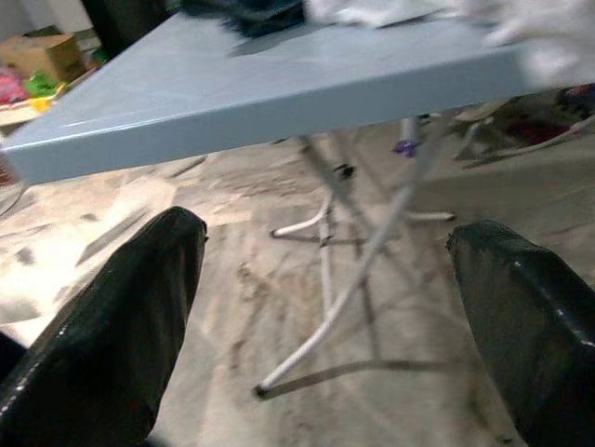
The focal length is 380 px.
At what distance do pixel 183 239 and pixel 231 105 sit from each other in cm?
26.2

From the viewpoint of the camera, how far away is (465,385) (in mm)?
808

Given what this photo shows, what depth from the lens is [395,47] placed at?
35.5 centimetres

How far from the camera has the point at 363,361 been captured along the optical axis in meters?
0.875

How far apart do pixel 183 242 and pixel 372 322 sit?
91.6cm

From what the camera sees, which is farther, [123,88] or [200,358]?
[200,358]

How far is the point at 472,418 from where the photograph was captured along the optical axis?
0.771m

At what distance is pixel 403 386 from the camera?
0.825 meters

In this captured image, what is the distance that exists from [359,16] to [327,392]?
740mm

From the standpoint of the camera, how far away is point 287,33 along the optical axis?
48.3cm

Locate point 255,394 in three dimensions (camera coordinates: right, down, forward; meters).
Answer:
(-0.096, 0.399, 0.867)

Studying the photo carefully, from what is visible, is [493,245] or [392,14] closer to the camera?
[493,245]

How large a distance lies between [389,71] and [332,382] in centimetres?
73.2

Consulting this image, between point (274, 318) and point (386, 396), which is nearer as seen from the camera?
point (386, 396)

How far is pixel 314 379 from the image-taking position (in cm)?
86.7

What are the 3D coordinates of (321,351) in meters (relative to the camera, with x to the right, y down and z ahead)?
(0.057, 0.316, 0.910)

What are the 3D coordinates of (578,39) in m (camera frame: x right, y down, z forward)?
(0.206, -0.132, 0.278)

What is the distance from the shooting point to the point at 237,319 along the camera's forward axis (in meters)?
1.020

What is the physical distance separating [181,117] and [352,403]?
0.725 m

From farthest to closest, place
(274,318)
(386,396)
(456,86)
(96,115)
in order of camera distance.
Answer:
(274,318) > (386,396) > (96,115) > (456,86)

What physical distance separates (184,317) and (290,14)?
0.503 meters

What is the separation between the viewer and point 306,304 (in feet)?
3.309

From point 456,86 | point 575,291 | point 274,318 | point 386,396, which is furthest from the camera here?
point 274,318
